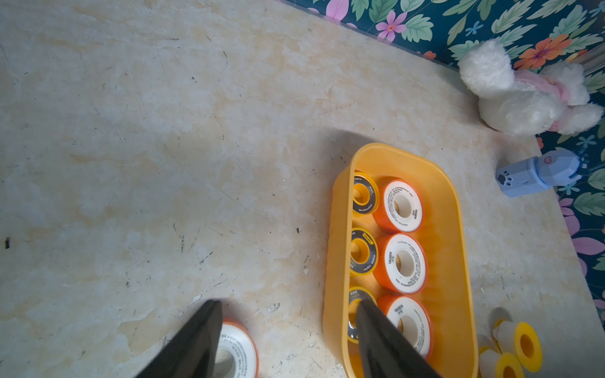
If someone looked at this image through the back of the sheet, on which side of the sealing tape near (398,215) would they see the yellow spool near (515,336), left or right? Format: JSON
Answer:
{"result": "left"}
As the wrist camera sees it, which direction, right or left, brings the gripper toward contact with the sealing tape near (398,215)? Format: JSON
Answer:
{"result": "right"}
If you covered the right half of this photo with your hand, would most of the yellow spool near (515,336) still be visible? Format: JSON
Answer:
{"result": "no"}
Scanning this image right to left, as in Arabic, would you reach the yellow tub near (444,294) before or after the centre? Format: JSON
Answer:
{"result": "before"}
